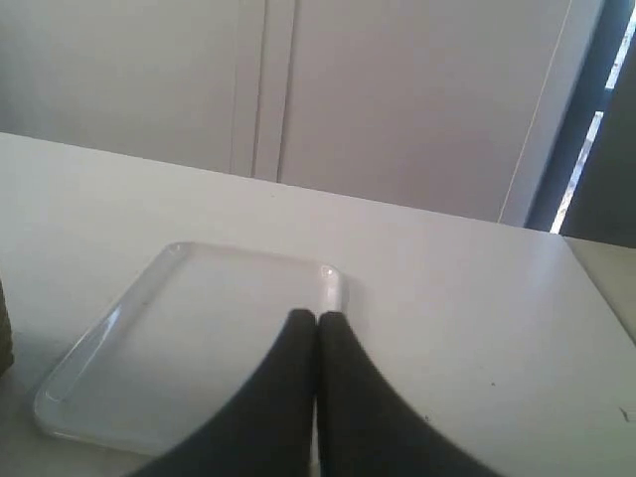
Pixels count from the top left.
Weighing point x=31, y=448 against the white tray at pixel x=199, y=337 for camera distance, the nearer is point x=31, y=448.
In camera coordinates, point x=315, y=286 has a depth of 51.1cm.
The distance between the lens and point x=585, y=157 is 92.9cm.
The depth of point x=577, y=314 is 52.9cm.
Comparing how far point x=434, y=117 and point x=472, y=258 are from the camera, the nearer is point x=472, y=258.
